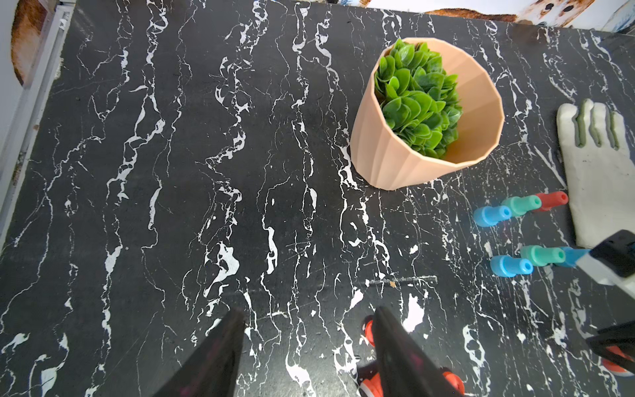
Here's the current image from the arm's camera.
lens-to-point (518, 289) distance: 0.296 m
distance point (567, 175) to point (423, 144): 0.333 m
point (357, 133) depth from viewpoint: 0.259 m
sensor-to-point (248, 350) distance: 0.238 m
